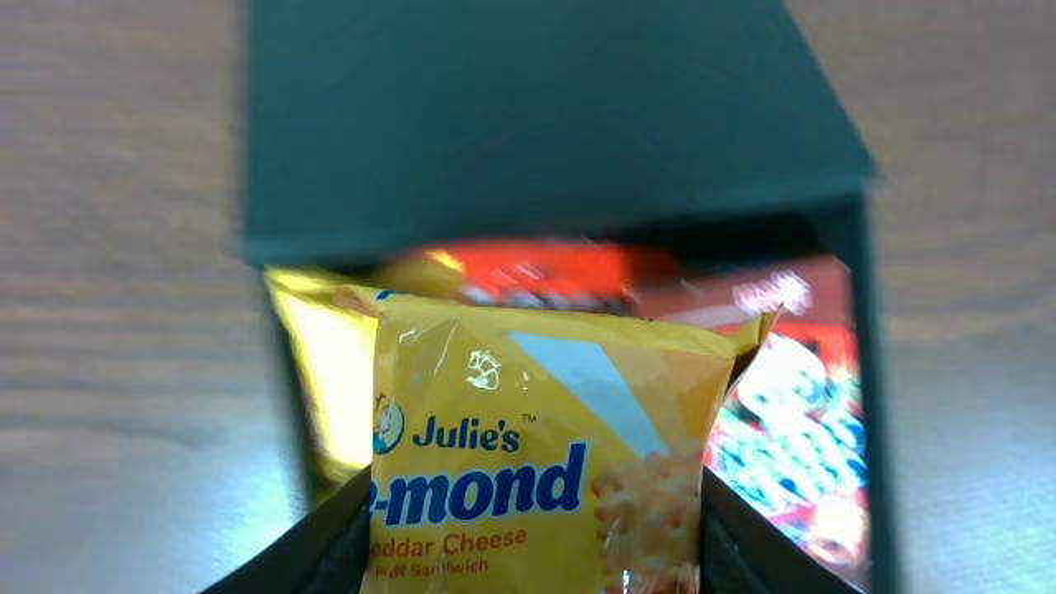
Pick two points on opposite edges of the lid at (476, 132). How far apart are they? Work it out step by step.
Real size ≈ 19.3 cm
Endpoints: (248, 132), (853, 132)
Size in the image = 853 − 248 = 605 px
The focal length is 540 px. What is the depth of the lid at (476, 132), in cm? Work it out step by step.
Distance from the camera = focal length × real size / size in the image = 540 × 19.3 / 605 = 17.2 cm
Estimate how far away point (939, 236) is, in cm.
27.4
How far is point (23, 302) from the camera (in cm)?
20.5
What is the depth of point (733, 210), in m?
0.17
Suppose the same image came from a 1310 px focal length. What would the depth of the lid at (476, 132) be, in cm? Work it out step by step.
Distance from the camera = focal length × real size / size in the image = 1310 × 19.3 / 605 = 41.8 cm
